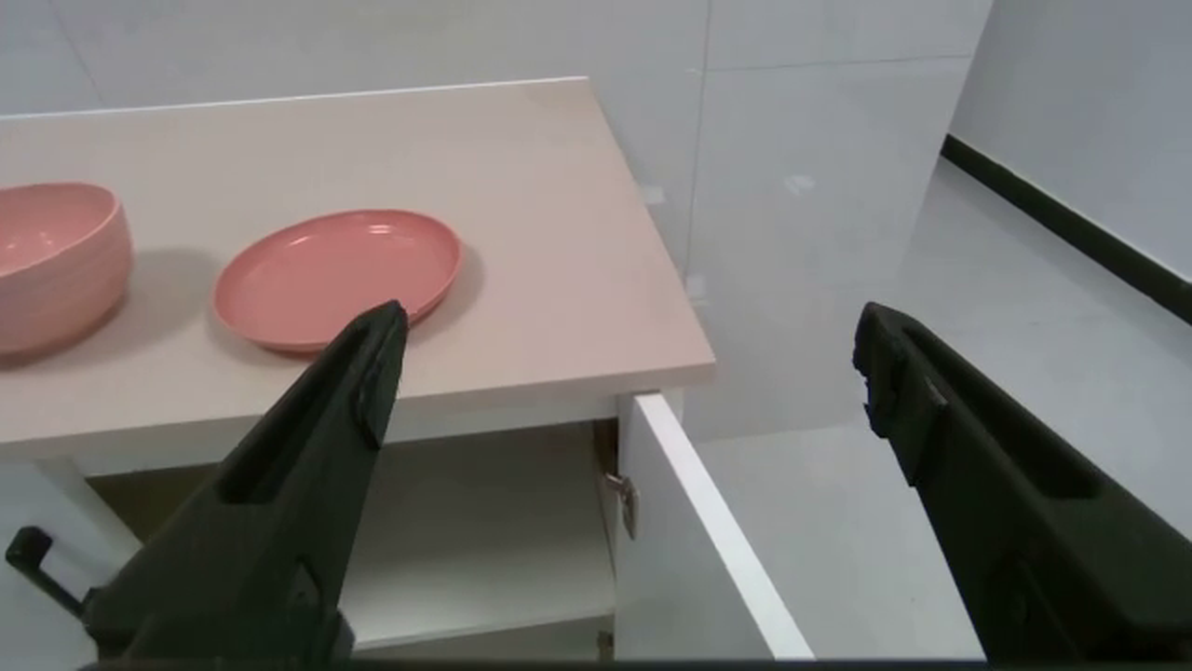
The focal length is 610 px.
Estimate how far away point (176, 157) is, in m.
0.650
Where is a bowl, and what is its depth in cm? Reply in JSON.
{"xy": [64, 224], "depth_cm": 44.3}
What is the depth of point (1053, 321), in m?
1.451
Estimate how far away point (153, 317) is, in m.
0.431
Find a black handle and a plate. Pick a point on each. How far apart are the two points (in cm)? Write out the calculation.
Black handle: at (30, 543), depth: about 40.9 cm
Plate: at (345, 261), depth: about 47.3 cm
Offset across the image: about 27.1 cm
Depth offset = 47.3 - 40.9 = 6.4 cm
Distance = sqrt(offset across the image^2 + depth offset^2) = sqrt(27.1^2 + 6.4^2) = 27.8 cm
